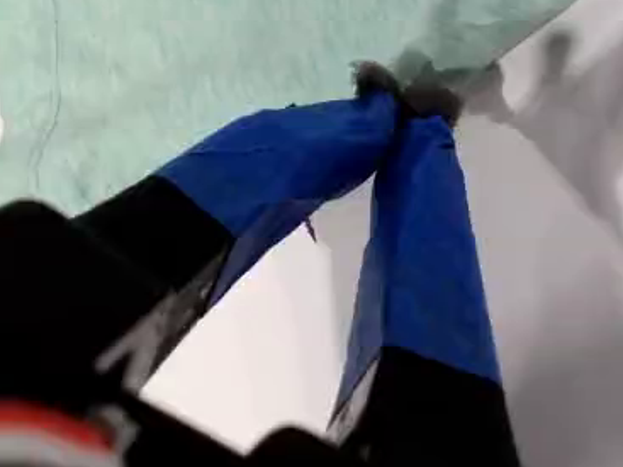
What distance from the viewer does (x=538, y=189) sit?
7.14 inches

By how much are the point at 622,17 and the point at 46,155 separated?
0.173 metres

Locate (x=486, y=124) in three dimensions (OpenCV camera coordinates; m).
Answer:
(0.040, -0.025, 0.185)

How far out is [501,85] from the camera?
181 mm

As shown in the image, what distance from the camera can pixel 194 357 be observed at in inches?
9.80

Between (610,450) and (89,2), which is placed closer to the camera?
(610,450)

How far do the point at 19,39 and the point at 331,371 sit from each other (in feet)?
0.446

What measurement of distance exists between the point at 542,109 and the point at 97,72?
129mm

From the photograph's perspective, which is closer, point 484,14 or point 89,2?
point 484,14

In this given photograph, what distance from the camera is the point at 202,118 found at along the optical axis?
8.73 inches

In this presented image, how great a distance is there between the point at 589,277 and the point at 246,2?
0.347ft

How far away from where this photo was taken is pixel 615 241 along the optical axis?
17.5 cm

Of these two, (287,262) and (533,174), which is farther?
(287,262)

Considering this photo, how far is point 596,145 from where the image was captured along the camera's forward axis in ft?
0.566

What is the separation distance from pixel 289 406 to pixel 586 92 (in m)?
0.118

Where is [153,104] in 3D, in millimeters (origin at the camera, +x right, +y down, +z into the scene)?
(-43, -35, 231)

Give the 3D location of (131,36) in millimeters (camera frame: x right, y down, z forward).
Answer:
(-49, -54, 231)

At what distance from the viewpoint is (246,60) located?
0.690 ft

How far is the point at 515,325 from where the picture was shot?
19.2 cm

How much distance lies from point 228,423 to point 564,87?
0.451ft

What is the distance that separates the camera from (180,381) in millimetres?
254
